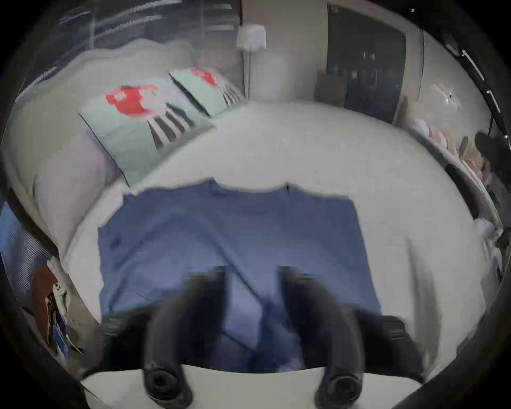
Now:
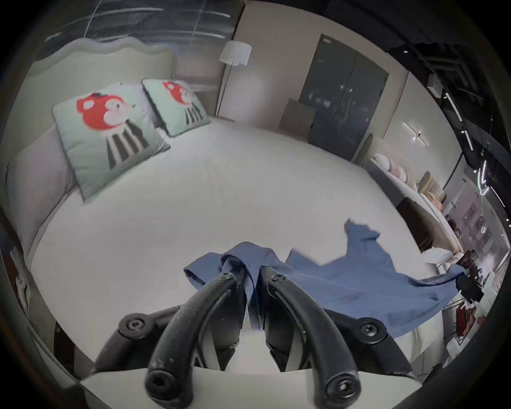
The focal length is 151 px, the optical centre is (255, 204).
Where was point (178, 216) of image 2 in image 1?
[247, 181]
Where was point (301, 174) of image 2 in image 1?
[354, 137]
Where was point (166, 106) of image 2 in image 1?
[201, 90]
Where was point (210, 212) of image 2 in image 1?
[280, 175]
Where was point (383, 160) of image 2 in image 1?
[423, 125]
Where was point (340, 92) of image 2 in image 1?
[364, 60]
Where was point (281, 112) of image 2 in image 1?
[311, 86]
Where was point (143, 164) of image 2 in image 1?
[192, 143]
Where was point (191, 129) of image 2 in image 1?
[230, 109]
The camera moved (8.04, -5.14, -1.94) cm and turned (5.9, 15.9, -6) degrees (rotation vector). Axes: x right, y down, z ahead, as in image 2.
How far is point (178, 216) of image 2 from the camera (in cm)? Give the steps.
Same point in image 1: (247, 181)
Lens distortion: too large to triangulate
Depth ≈ 33.4 cm
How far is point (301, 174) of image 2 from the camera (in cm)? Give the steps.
Same point in image 1: (354, 137)
Lens distortion: too large to triangulate
Depth ≈ 67.1 cm
